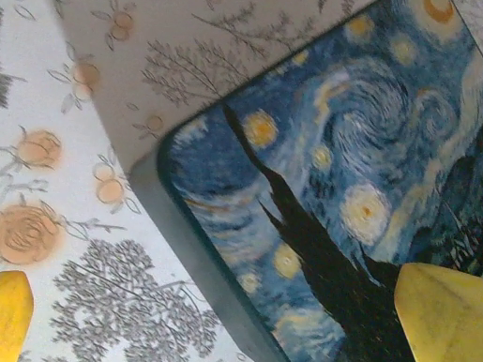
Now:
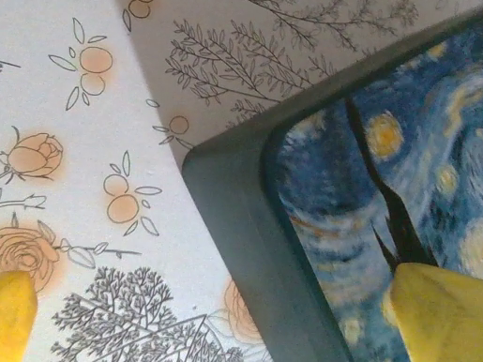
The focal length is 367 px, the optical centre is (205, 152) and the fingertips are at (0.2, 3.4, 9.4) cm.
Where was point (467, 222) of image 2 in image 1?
[345, 189]
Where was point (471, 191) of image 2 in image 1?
[345, 164]
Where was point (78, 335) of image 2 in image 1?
[74, 296]
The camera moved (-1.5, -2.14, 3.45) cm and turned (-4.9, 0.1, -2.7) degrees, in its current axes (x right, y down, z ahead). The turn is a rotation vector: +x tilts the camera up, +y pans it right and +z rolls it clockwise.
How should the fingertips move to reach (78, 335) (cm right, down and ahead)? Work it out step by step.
In image 1: (74, 296)
Lens distortion: small
With the camera's turn undone = (74, 296) rotated by (4.9, -0.1, 2.7) degrees = (71, 255)
Shift in y = 255 - 335 = -80 px
Pixels from centre = 255 - 152 = 103 px
Depth = (focal length * move down - pixels from centre * move ahead) / shift = (367 * (-2.14) - 103 * 3.45) / (-80) = (-785.38 - 355.35) / (-80) = -1140.73 / (-80) = 14.3 cm
Right of the camera = (x - centre x) * depth / focal length = (78 - 205) * 14.3 / 367 = -4.9 cm
Down from the camera = (y - centre y) * depth / focal length = (335 - 152) * 14.3 / 367 = 7.1 cm
Offset = (right, down, depth) - fingertips = (-4.9, 7.1, 14.3) - (0.2, 3.4, 9.4) = (-5.1, 3.7, 4.9) cm
If I closed now, would that point be between the fingertips? no
